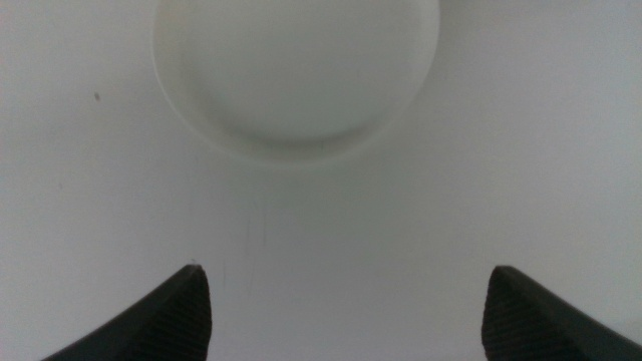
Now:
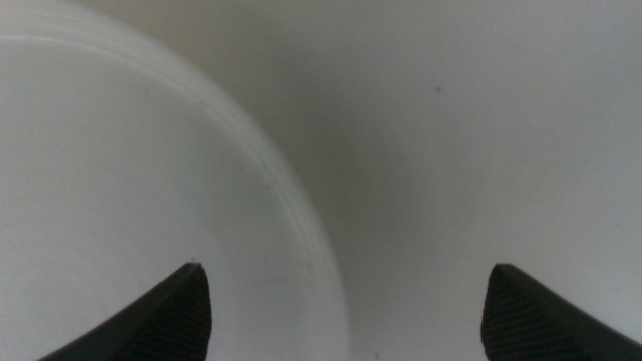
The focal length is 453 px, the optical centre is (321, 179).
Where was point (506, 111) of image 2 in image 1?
out of view
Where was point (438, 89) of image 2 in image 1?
out of view
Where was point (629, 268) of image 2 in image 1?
[589, 52]
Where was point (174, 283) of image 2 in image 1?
on the gripper
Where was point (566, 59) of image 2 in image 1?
out of view
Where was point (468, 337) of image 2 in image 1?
[501, 87]
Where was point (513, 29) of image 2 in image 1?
out of view
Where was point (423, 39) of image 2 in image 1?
out of view
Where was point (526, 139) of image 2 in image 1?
out of view
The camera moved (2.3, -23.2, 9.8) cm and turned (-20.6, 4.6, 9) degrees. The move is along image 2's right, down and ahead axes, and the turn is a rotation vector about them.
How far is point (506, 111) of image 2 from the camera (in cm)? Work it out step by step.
Match in image 1: out of view, so can't triangulate
Depth ≈ 14.1 cm
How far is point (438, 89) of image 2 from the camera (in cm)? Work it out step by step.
Match in image 1: out of view, so can't triangulate
Depth ≈ 14.4 cm
